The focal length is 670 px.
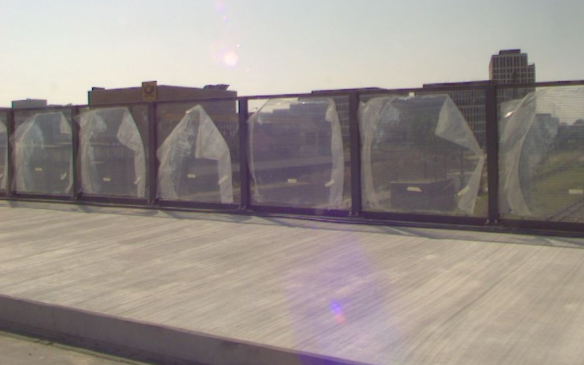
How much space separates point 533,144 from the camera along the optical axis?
342 inches

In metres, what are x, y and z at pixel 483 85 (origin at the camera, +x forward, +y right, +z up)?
(8.87, 2.52, 1.24)

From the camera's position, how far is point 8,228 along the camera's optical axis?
9689 millimetres

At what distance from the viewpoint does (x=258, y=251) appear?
7.63 metres

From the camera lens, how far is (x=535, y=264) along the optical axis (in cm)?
680

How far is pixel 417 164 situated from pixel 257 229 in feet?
7.90

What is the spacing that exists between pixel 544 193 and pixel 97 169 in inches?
320

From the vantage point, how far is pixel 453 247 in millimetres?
7654

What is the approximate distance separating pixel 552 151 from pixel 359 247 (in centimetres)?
288

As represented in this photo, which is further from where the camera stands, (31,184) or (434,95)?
(31,184)

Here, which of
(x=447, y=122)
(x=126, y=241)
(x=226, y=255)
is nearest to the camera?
(x=226, y=255)

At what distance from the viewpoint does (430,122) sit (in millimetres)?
9378

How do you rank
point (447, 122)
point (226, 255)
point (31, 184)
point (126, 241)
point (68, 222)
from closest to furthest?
point (226, 255) → point (126, 241) → point (447, 122) → point (68, 222) → point (31, 184)

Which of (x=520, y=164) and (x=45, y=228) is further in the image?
(x=45, y=228)

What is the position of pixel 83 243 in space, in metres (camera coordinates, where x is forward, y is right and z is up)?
(8.45, -2.64, -0.73)

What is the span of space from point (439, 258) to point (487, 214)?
228cm

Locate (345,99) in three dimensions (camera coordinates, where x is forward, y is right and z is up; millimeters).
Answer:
(9965, 789, 1189)

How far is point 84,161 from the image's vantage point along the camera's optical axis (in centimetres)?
1292

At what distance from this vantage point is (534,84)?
28.3 feet

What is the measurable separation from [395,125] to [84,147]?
641cm

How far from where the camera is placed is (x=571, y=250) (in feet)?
24.3

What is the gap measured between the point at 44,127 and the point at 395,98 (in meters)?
7.54

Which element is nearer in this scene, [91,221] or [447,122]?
[447,122]
